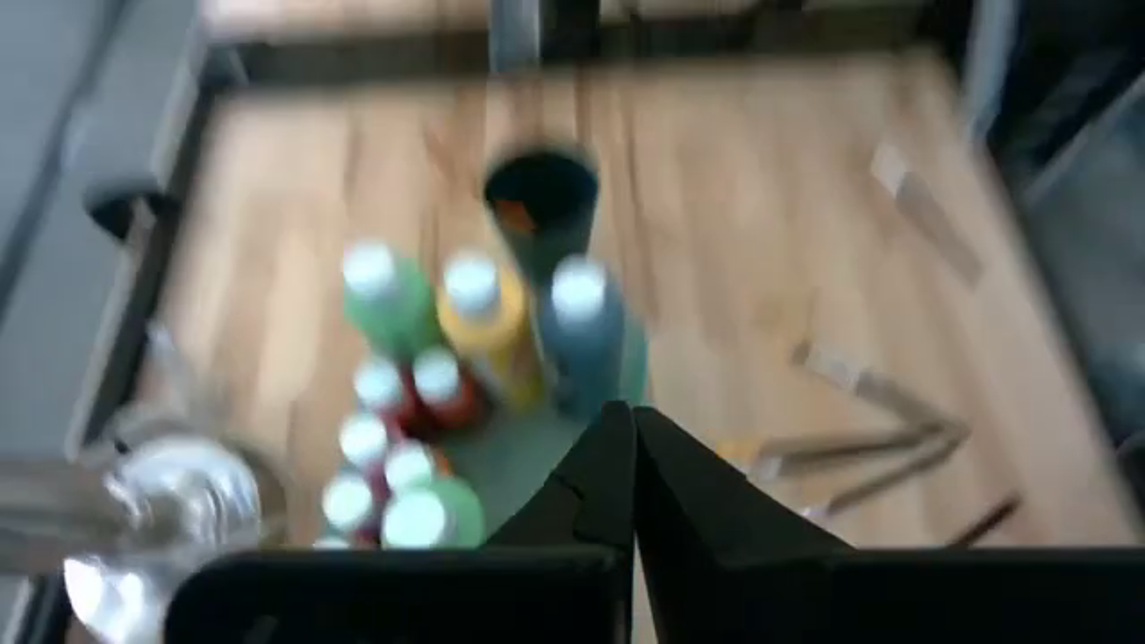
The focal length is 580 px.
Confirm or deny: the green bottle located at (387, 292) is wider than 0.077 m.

No

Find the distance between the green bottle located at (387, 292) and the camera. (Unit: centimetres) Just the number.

31

